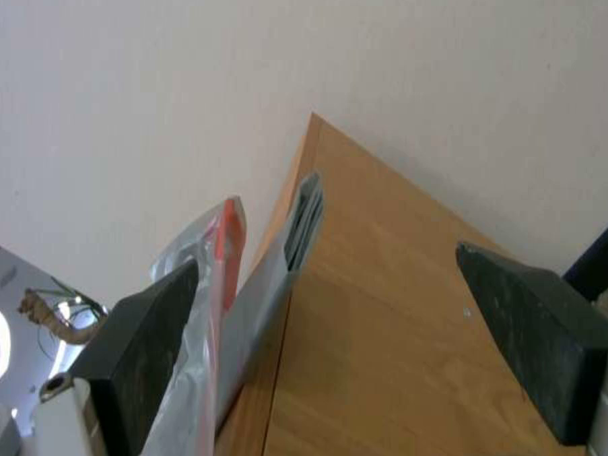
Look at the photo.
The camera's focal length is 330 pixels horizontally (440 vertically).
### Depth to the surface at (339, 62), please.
Approximately 0.41 m.

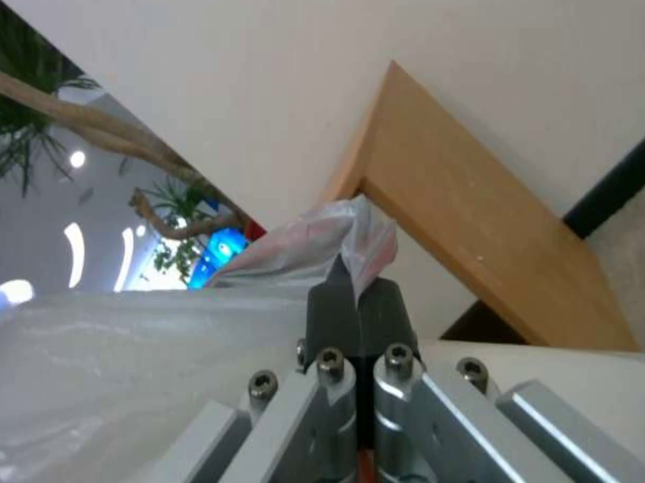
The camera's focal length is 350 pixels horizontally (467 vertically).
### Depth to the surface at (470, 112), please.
Approximately 0.64 m.

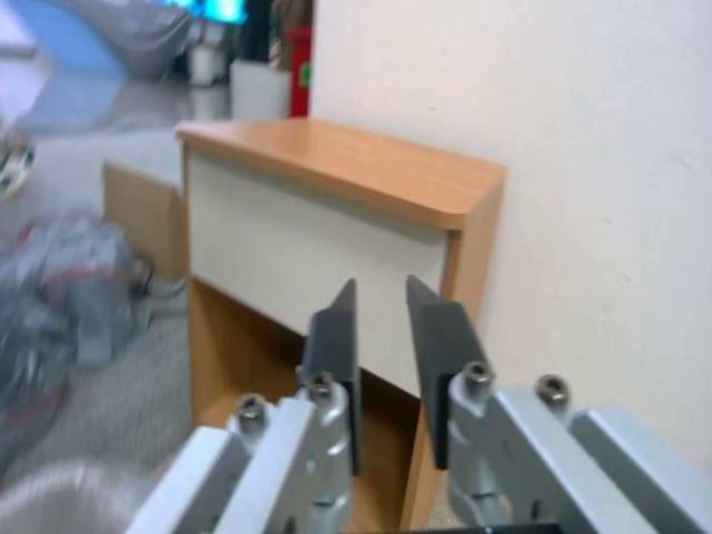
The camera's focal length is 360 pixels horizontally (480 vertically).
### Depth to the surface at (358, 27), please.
Approximately 0.74 m.

